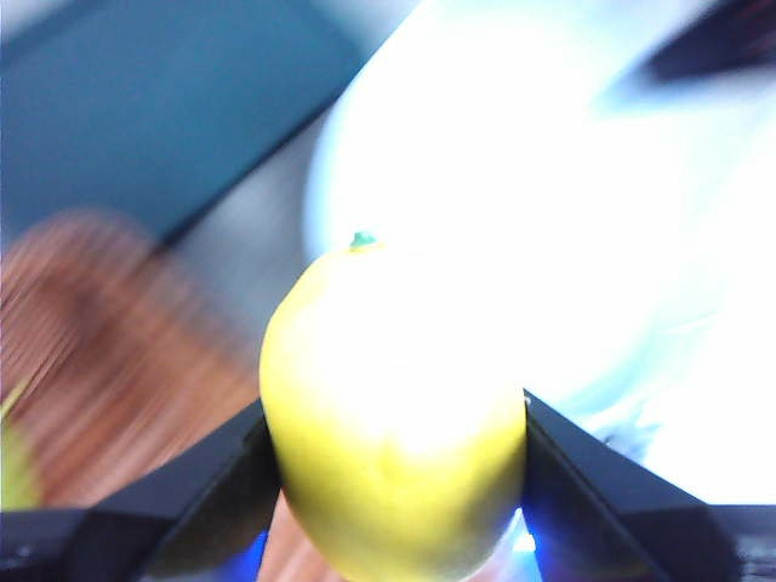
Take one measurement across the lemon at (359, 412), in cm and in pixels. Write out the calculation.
True size ≈ 5.2 cm
Opposite edges: (264, 412), (525, 412)
Apparent size = 525 - 264 = 261 px
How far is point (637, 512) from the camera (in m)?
0.09
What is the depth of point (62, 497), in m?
0.27
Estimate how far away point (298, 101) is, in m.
0.37
